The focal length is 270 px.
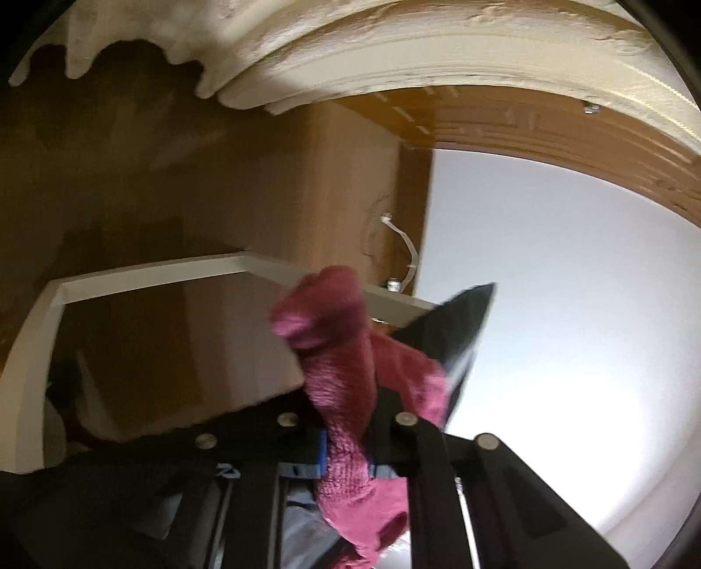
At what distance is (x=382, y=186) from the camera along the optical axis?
3.997 feet

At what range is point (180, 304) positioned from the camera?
1.977 ft

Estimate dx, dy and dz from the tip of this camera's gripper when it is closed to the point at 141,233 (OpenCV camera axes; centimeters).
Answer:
(-47.9, -18.6, 35.0)

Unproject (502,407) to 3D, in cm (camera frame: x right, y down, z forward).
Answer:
(97.7, 68.2, 137.6)

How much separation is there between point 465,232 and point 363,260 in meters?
0.597

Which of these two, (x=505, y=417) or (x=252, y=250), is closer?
(x=252, y=250)

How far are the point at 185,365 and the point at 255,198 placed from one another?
20.61 inches

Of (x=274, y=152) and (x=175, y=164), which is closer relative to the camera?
(x=175, y=164)

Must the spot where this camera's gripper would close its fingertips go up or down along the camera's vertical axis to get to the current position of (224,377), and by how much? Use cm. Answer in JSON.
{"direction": "down", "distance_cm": 22.2}

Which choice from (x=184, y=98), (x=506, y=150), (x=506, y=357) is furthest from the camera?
(x=506, y=357)

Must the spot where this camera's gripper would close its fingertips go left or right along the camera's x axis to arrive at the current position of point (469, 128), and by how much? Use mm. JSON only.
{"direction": "right", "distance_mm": 520}

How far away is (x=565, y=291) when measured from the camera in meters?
1.021

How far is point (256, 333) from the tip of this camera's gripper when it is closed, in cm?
77.7

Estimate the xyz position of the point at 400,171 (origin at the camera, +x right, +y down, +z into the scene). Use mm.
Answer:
(287, -676, 1304)

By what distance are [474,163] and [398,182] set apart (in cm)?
44.0

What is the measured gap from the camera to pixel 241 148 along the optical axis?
24.25 inches

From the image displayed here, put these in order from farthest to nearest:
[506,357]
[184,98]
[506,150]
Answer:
1. [506,357]
2. [506,150]
3. [184,98]

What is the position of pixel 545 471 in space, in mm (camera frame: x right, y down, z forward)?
(1375, 1200, 1173)

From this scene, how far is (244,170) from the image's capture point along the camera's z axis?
651mm

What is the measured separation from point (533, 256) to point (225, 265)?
1351 mm

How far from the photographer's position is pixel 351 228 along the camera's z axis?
44.57 inches

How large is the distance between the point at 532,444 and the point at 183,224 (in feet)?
6.879

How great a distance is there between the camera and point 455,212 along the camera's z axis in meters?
1.342

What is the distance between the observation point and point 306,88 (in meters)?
0.426

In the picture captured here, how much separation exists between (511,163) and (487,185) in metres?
0.185

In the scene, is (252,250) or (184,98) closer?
(184,98)

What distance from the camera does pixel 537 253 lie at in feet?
3.590
